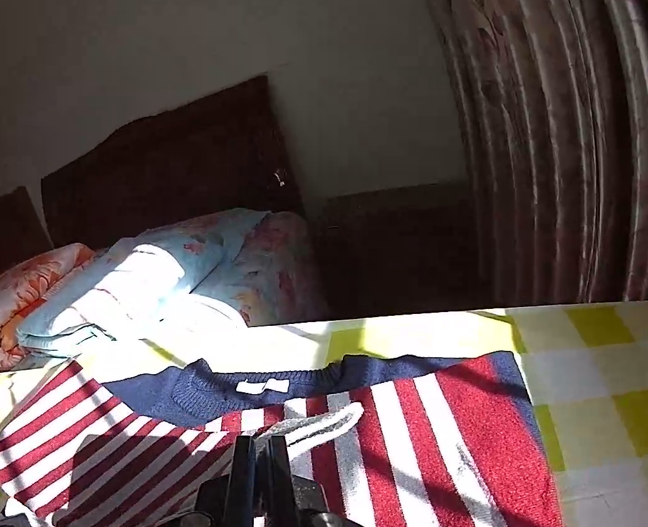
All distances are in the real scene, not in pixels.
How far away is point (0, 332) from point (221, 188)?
1060 mm

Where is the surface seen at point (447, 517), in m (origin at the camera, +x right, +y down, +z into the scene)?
(0.068, 0.123, 0.158)

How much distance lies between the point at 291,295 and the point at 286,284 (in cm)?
3.7

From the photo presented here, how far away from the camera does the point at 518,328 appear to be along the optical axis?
1.005 ft

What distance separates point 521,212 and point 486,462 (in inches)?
36.22

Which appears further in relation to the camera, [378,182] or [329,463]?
[378,182]

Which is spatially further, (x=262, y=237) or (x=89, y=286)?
(x=262, y=237)

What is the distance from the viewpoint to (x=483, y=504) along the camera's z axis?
0.158 meters

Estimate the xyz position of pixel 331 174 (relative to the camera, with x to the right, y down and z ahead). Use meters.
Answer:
(0.041, -0.382, 1.638)

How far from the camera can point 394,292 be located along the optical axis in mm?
1474

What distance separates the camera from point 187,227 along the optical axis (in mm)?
1238

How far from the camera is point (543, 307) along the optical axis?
12.77 inches

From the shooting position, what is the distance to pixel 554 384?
23.8cm

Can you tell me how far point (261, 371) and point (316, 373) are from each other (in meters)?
0.054

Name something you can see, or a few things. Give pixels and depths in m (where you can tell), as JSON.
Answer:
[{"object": "grey ribbed cuff", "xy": [324, 425]}, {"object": "floral curtain", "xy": [611, 125]}, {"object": "navy collar", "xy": [261, 388], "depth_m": 0.301}]

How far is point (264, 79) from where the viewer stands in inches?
58.78

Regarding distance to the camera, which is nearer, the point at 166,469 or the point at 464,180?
the point at 166,469

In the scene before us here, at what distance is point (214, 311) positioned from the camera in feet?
3.001
